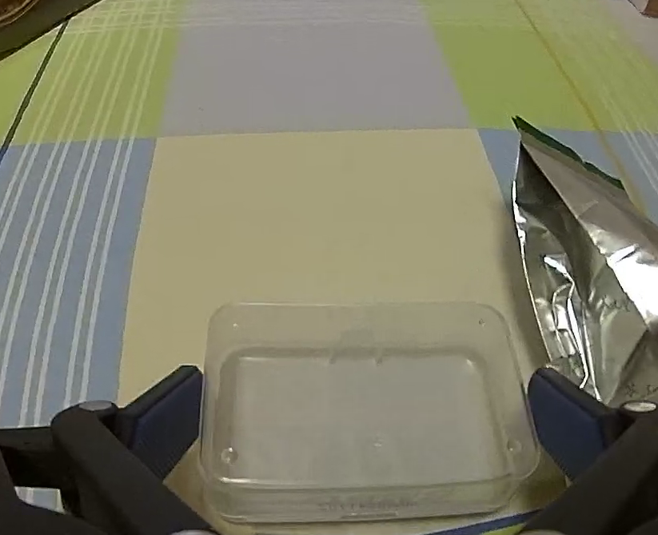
The distance from the camera to the counter at pixel column 301, row 202 is 9 inches.
Of the two, the spot at column 155, row 213 and the spot at column 412, row 98, the farther is the spot at column 412, row 98.
The camera is separated from the spot at column 193, row 297 by 8 inches.
In camera coordinates, the spot at column 495, row 286 has a depth of 8 inches.
Measured from the camera, the spot at column 126, row 527 is 3 inches away.
From the camera's viewpoint, the closer of the spot at column 56, row 141 and the spot at column 331, row 78 is the spot at column 56, row 141.
